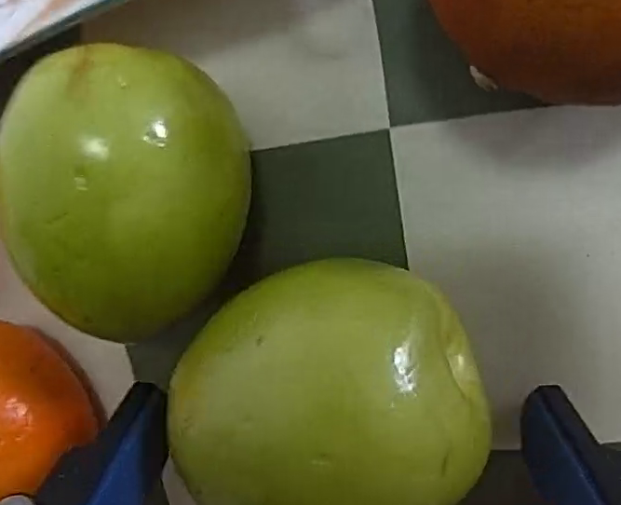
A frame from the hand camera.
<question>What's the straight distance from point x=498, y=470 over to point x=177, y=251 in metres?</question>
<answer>About 0.088 metres</answer>
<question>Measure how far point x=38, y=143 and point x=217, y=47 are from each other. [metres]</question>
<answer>About 0.055 metres</answer>
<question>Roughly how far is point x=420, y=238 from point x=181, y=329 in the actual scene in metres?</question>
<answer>About 0.066 metres</answer>
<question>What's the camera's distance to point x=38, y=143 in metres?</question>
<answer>About 0.090 metres</answer>
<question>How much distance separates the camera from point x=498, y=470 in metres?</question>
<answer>About 0.123 metres</answer>
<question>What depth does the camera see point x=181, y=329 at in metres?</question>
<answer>About 0.145 metres</answer>
